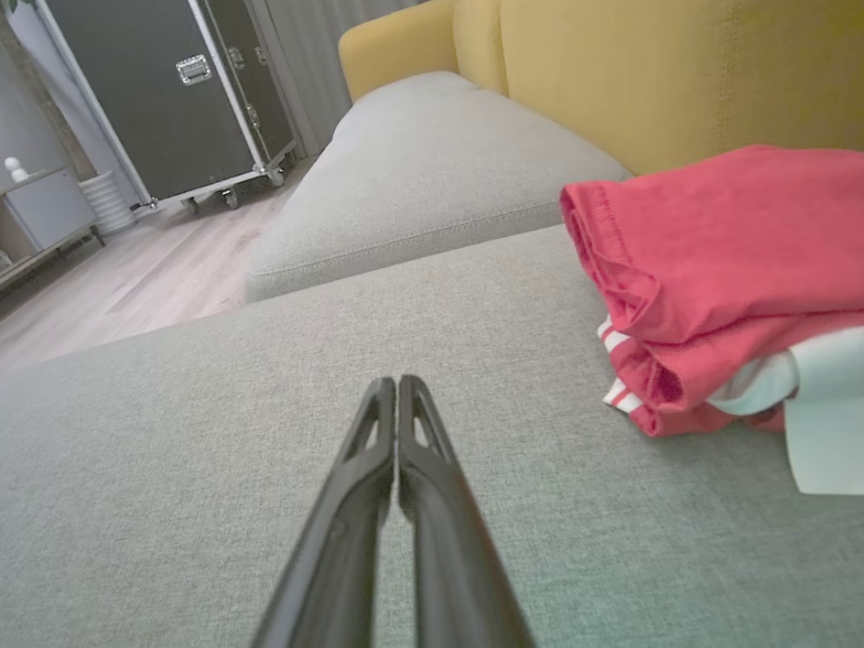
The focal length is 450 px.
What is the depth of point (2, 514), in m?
0.245
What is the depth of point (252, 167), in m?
2.443
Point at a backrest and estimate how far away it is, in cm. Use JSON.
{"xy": [685, 74], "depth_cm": 46.6}
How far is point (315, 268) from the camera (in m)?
0.585
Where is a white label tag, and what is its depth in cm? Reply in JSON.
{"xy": [827, 425], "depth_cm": 14.8}
